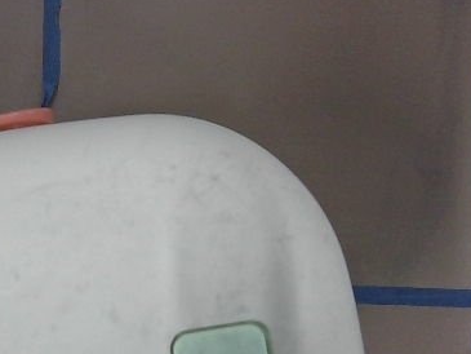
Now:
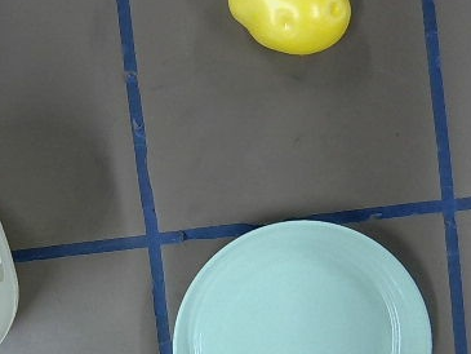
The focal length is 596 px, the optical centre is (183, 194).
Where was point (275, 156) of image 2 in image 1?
out of view
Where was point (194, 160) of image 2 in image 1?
out of view
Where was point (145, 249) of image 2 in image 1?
[470, 310]
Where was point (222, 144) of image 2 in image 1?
out of view
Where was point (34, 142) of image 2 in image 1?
[334, 134]
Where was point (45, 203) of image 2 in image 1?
[337, 223]
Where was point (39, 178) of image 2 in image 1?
[333, 187]
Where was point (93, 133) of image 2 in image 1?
[423, 133]
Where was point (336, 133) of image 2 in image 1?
out of view
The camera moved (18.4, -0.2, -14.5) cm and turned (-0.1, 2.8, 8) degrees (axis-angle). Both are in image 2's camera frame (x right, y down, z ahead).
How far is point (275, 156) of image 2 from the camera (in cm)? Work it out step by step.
Match in image 1: out of view, so can't triangulate
Depth by eye: about 48.2 cm
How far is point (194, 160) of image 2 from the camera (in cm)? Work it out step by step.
Match in image 1: out of view, so can't triangulate
Depth by eye: about 48.3 cm
